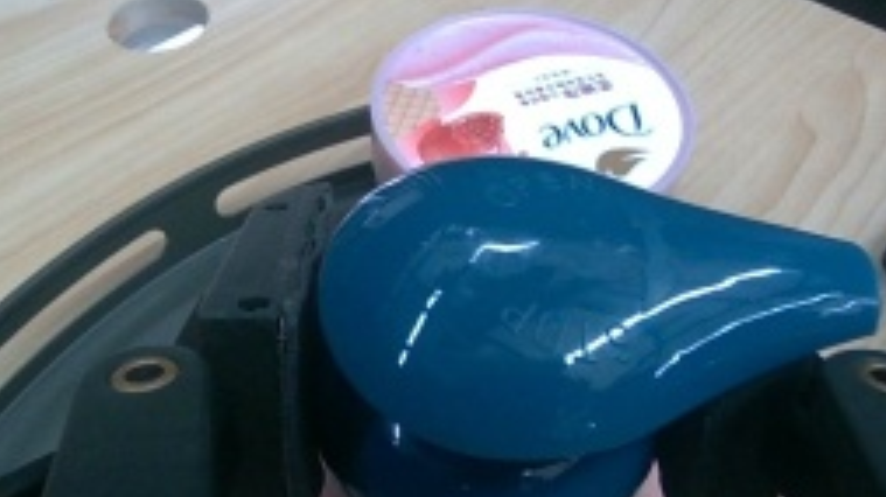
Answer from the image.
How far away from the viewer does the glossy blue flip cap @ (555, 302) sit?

Around 7.6 cm.

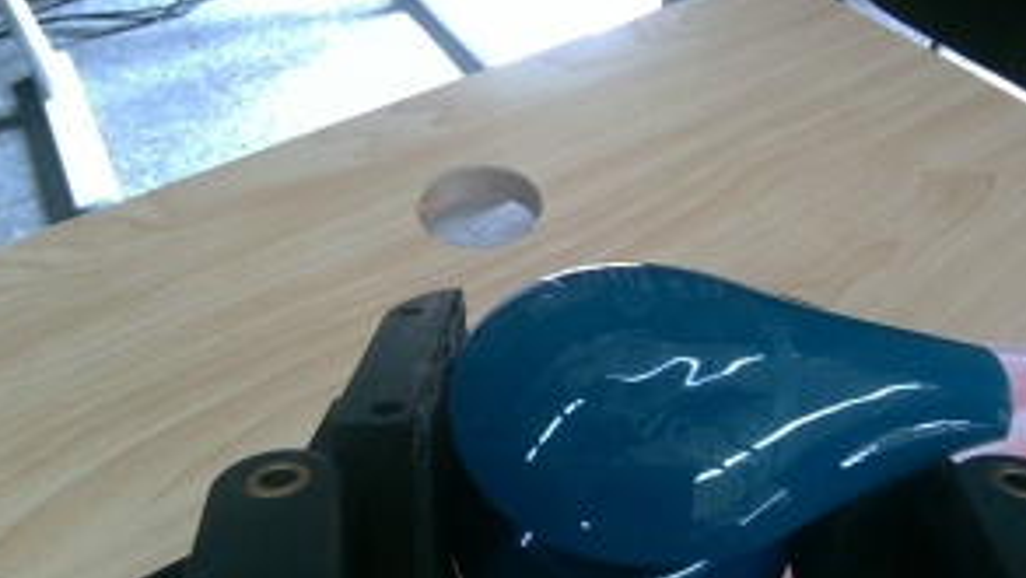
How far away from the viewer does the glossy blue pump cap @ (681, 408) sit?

Around 7.5 cm.

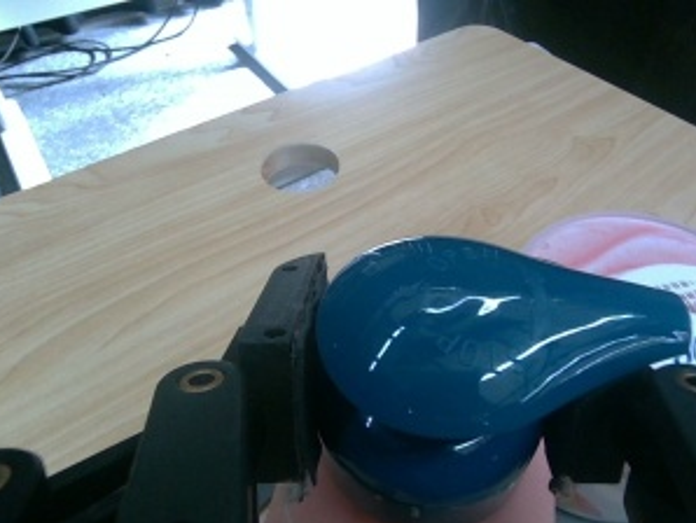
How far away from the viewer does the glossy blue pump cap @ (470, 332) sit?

Around 7.5 cm.

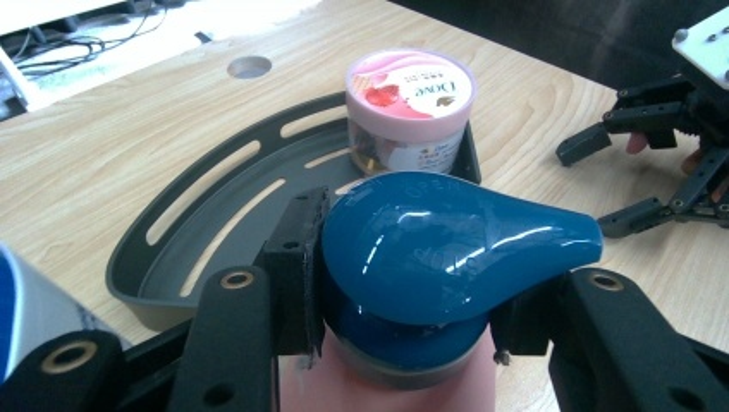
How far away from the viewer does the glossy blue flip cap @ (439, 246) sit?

Around 7.5 cm.

